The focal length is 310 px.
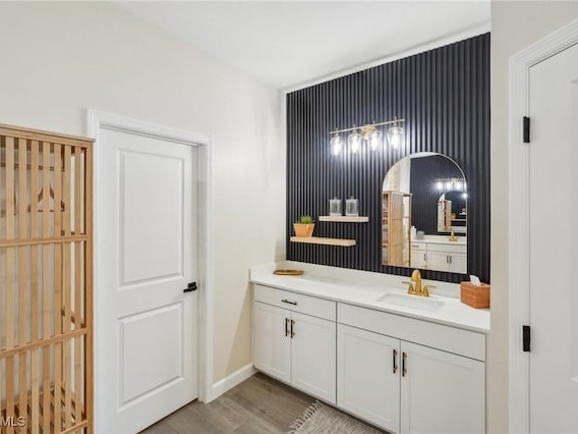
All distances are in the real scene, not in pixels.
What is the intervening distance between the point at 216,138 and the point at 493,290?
82.2 inches

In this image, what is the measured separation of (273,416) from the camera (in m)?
2.24

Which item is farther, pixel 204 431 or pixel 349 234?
pixel 349 234

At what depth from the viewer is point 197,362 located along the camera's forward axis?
8.02 ft

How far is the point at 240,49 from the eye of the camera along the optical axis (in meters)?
2.35

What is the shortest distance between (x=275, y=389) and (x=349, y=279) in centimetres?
112

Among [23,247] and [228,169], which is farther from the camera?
[228,169]

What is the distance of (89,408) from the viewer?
1442mm

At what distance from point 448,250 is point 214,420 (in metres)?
2.10

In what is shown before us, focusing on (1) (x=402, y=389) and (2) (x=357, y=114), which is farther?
(2) (x=357, y=114)

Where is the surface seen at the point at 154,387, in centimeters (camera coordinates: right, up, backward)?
(-95, -120, -214)

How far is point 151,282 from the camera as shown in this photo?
2.12 meters

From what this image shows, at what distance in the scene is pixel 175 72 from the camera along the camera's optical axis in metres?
2.17

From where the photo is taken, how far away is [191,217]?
239 centimetres

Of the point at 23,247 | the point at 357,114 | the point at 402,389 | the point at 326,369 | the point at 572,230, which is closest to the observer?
the point at 572,230

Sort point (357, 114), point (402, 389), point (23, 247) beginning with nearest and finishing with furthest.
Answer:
point (23, 247)
point (402, 389)
point (357, 114)

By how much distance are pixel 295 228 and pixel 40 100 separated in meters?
2.08

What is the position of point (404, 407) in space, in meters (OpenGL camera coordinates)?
(0.72, -1.19, -1.94)

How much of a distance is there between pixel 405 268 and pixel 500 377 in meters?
1.19

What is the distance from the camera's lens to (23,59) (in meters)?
1.49

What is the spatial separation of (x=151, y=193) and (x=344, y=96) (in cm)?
186

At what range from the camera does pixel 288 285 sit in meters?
2.55

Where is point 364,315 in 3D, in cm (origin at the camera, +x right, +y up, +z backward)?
(51, -66, -209)
